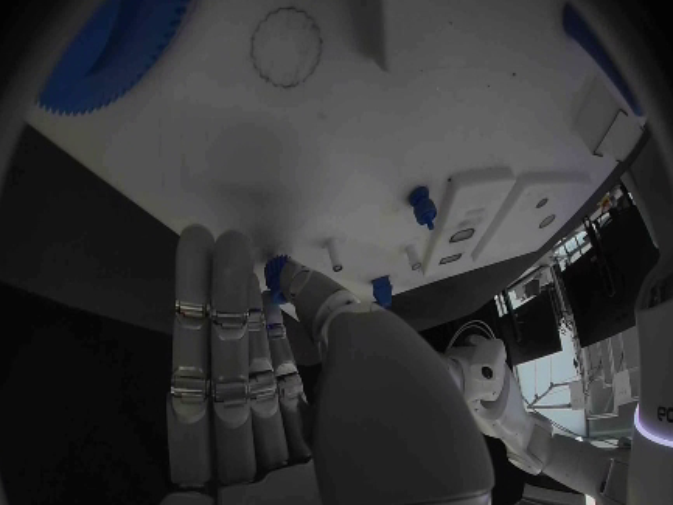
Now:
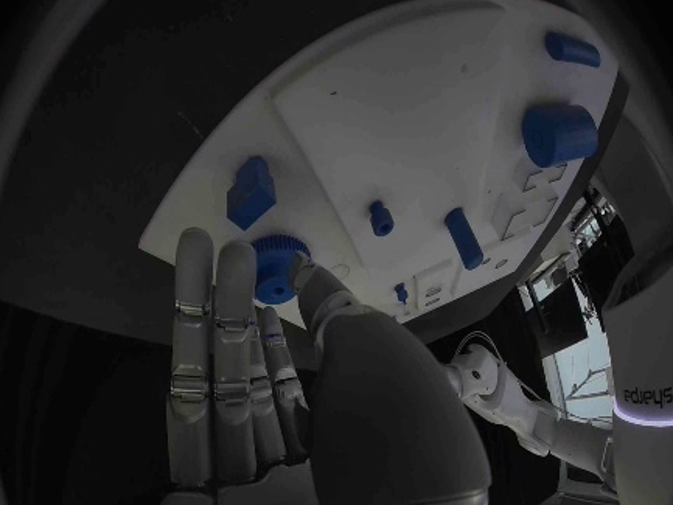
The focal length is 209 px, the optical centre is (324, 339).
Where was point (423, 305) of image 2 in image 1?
[436, 261]
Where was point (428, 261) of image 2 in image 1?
[482, 149]
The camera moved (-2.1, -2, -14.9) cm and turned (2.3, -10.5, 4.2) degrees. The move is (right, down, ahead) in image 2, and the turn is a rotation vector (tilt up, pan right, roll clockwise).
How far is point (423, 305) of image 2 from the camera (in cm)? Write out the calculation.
Match in image 1: (436, 261)
Lens distortion: too large to triangulate
Estimated depth ≈ 31.3 cm
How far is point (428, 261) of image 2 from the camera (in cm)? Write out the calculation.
Match in image 1: (482, 149)
Lens distortion: too large to triangulate
Estimated depth ≈ 21.4 cm
